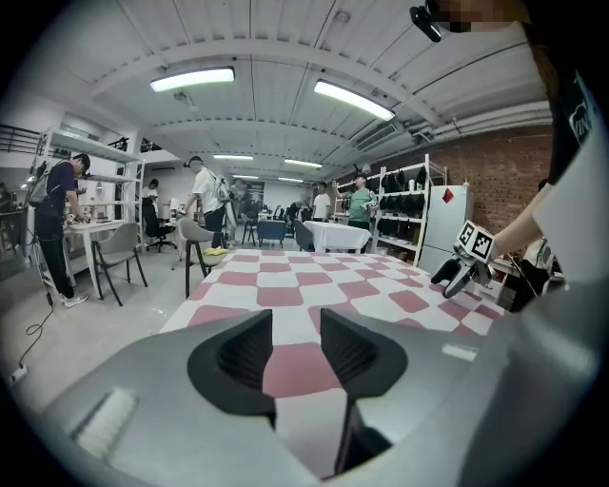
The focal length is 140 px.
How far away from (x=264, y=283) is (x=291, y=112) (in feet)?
10.868

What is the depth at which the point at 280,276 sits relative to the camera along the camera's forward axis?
333 millimetres

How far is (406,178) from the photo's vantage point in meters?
2.143

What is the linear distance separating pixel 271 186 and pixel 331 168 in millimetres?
2280

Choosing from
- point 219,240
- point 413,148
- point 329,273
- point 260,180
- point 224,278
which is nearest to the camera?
point 224,278

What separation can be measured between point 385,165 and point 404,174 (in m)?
1.300

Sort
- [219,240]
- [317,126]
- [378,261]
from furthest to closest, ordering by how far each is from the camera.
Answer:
[317,126] > [219,240] > [378,261]

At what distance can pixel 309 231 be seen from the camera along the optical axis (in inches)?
70.49

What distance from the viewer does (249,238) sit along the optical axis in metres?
4.175

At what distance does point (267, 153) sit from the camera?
4455mm

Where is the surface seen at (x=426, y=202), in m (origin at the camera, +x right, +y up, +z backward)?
(1.829, 0.541, -1.623)

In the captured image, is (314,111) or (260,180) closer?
(314,111)

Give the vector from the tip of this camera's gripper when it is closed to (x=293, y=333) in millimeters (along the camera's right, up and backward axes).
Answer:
(-16, -69, -57)

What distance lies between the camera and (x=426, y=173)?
155.9cm

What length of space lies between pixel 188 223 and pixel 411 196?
9.910 ft

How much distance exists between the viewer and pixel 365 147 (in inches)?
113.73

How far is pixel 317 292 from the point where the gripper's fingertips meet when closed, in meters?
0.176

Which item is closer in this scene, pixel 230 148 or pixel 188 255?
pixel 188 255

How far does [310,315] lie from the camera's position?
0.207 metres

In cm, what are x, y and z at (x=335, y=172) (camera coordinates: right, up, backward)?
(132.3, 247.0, -489.0)

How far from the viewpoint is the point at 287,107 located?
215.3 centimetres

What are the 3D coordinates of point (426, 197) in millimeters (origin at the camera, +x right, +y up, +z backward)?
(1829, 610, -1612)

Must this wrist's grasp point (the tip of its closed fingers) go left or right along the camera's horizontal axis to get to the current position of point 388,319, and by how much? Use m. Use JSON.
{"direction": "right", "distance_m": 0.140}

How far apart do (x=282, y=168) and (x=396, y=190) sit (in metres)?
3.766

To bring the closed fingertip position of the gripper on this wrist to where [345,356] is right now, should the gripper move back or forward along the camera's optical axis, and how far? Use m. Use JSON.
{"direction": "back", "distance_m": 0.036}

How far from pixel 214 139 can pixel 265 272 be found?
4692 mm

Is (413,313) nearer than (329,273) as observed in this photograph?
Yes
